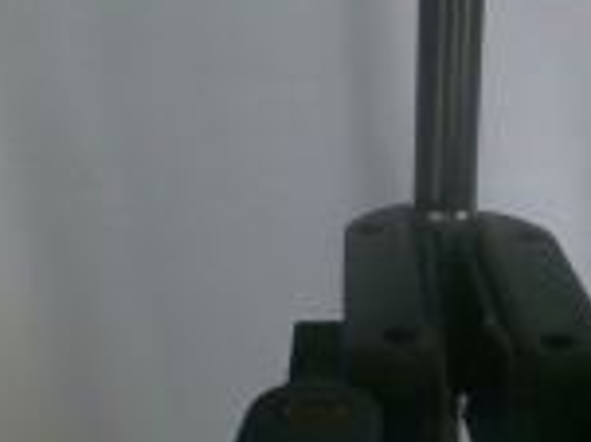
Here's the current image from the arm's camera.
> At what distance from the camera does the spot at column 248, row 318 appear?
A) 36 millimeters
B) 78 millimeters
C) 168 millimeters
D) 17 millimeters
C
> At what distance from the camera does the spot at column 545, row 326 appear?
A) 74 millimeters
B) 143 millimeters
A
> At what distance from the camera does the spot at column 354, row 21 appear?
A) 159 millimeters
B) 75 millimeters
A
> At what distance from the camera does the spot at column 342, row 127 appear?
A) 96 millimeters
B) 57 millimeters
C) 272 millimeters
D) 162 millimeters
D
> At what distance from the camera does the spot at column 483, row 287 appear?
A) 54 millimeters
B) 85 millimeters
B
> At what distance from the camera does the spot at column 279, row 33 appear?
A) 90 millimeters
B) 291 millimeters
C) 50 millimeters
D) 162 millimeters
D
